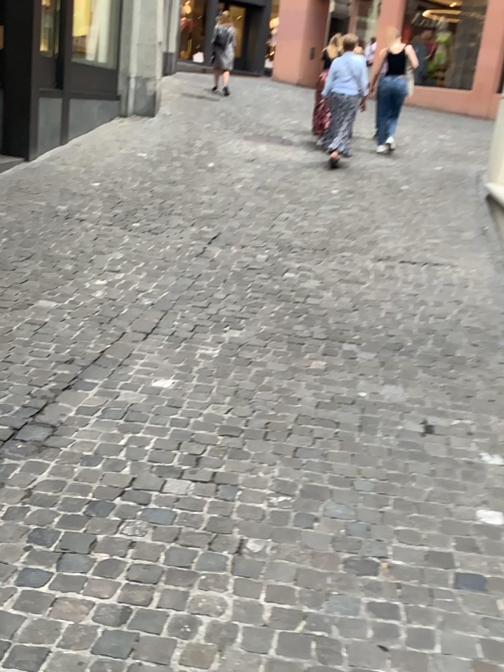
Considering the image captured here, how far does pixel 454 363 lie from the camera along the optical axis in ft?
13.6

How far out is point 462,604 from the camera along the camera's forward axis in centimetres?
220

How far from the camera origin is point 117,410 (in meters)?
3.27

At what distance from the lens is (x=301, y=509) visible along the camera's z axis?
2646 mm

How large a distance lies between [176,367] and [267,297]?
125 centimetres

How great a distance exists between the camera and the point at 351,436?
10.6 ft

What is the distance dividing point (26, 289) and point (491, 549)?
10.0ft

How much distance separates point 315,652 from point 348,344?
2434mm

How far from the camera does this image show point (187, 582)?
2.20 meters

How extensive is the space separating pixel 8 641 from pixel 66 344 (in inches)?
84.5

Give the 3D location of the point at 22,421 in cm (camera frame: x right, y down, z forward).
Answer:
(-90, 34, 310)

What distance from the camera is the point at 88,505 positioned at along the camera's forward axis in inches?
101

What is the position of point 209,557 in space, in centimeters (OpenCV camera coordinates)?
(-13, 66, 233)

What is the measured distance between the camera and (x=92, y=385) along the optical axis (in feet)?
11.5

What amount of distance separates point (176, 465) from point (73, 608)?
2.85ft

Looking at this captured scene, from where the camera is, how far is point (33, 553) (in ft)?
7.47

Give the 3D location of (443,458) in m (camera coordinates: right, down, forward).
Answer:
(0.77, 0.49, 3.10)
